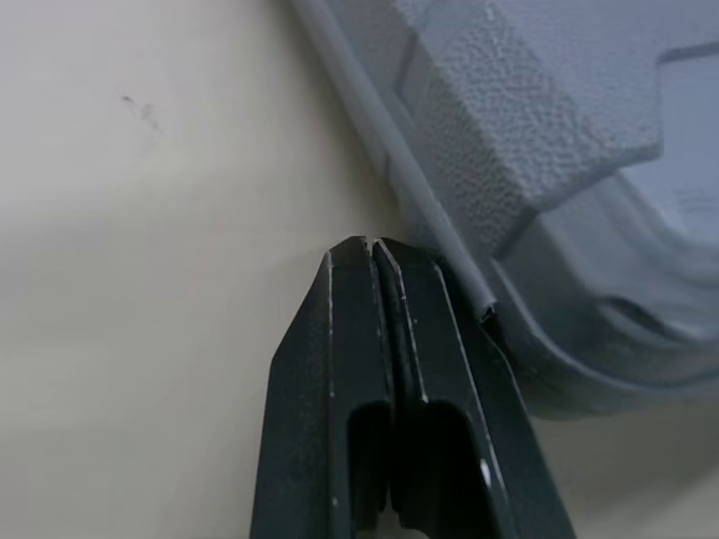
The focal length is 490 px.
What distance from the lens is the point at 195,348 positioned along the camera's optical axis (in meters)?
0.093

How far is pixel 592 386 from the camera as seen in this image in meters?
0.063

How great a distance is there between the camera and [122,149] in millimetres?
119

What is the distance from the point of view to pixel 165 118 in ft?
0.407

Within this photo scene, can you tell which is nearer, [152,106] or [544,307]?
[544,307]

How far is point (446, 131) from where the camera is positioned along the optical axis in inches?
2.74

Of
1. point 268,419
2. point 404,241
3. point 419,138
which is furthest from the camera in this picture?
point 404,241

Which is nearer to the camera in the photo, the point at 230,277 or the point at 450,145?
the point at 450,145

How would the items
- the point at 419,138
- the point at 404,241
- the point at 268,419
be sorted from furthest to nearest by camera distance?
the point at 404,241
the point at 419,138
the point at 268,419

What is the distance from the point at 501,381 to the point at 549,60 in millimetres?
41

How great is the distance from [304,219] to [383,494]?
6.2 cm

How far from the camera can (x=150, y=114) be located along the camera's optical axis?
0.125m

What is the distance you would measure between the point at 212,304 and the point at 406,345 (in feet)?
0.169

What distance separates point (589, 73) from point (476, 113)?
0.050 ft

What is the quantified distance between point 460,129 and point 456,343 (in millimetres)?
29

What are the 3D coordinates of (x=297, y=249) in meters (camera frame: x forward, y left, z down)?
(0.103, 0.013, -0.004)

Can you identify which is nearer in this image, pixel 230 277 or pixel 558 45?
pixel 558 45

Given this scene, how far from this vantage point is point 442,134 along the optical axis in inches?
2.78

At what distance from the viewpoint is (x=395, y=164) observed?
0.275 ft

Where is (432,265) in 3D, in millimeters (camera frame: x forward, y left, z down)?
(71, -11, -1)

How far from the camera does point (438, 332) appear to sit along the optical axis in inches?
2.42

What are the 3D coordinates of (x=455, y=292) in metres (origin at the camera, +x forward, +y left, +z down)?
(0.069, -0.014, 0.003)

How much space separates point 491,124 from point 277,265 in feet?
0.178
